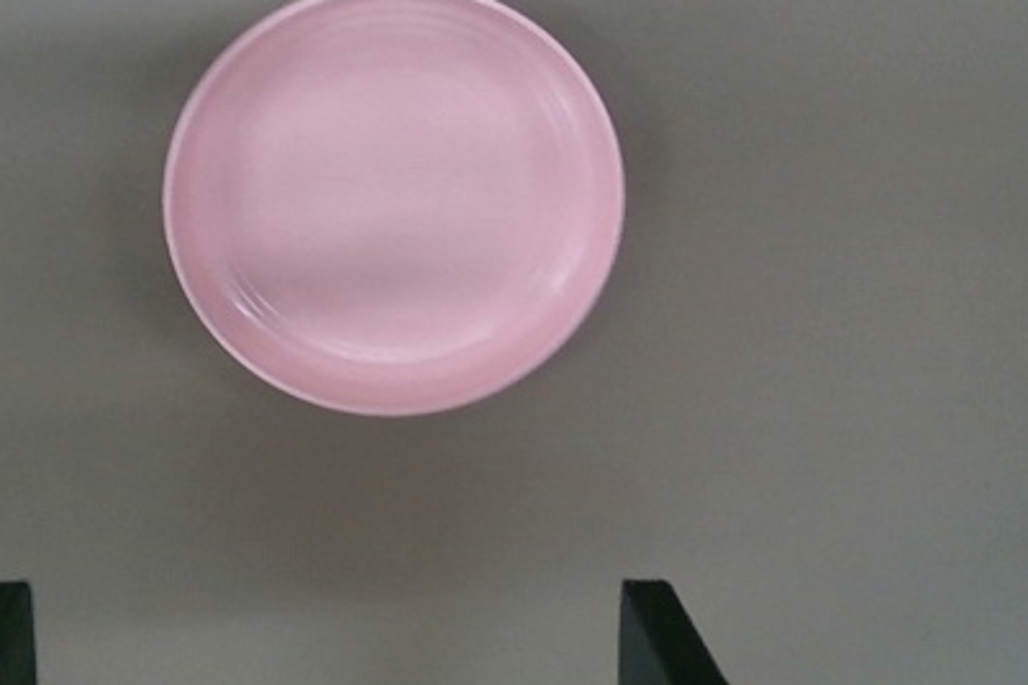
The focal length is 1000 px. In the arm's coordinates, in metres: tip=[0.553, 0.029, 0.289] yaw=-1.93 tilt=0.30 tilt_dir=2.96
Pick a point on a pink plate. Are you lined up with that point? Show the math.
Pink plate: at (398, 198)
Going straight down, the gripper lands at: (329, 120)
Gap right in the image ≈ 0.030 m
Gap up in the image ≈ -0.038 m
Image right, in the arm's axes = (cos(yaw), sin(yaw)) = (cos(-1.93), sin(-1.93)) = (-0.352, -0.936)
Image up, in the arm's axes = (-sin(yaw), cos(yaw)) = (0.936, -0.352)
Move = gap right * image right + gap up * image up = 0.030 * (-0.352, -0.936) + (-0.038) * (0.936, -0.352) = (-0.046, -0.015) m
New position = tip + move = (0.553, 0.029) + (-0.046, -0.015) = (0.507, 0.014) m
Length of the move = sqrt((-0.046)^2 + (-0.015)^2) = 0.048 m
Lined up (within 0.02 m)? 0.048 >= 0.02, so no
